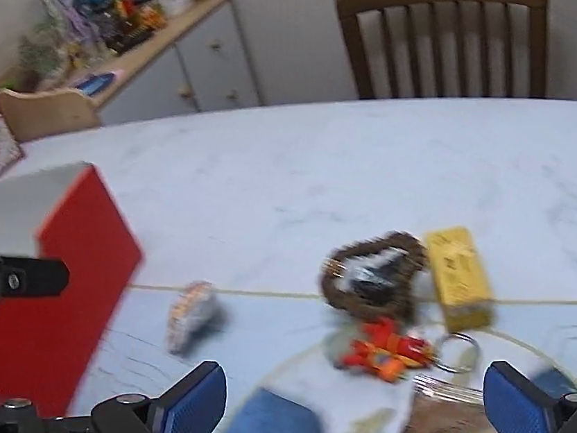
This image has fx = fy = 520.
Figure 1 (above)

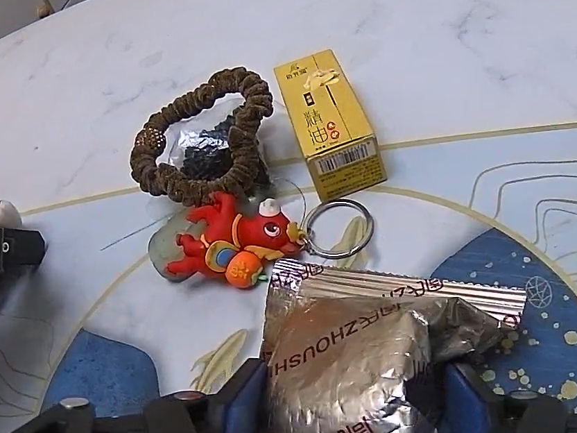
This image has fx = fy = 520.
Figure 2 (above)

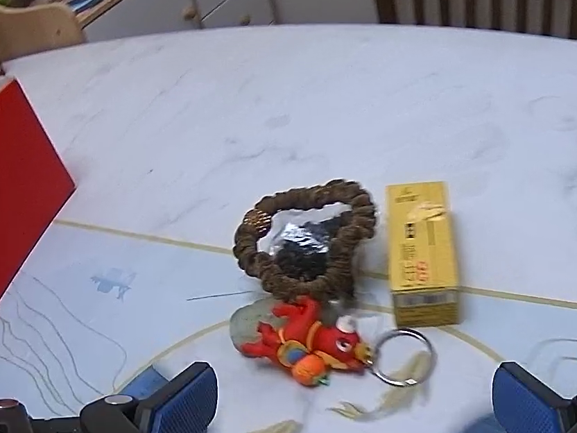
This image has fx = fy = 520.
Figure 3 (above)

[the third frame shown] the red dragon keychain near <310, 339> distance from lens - 22.7 centimetres.
